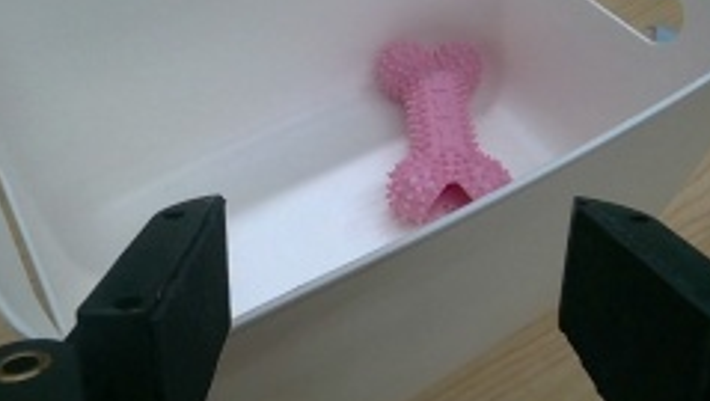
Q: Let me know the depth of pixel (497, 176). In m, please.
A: About 0.297 metres from the camera.
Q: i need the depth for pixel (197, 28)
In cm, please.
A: I'd say 28.5 centimetres.
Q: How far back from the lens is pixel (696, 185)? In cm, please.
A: Somewhere near 34.4 centimetres.
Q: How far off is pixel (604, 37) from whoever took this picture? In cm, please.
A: It's 29.1 centimetres away.
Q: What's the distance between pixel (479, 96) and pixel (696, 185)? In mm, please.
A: approx 123 millimetres
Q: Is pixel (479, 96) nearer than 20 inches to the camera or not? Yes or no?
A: Yes
